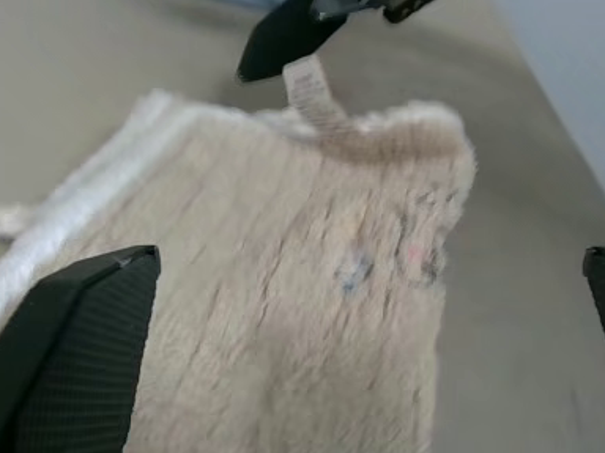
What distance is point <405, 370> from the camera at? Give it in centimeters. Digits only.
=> 19
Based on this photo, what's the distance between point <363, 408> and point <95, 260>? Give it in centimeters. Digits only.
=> 11
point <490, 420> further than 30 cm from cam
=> no
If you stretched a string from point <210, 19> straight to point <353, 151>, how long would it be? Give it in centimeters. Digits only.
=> 20
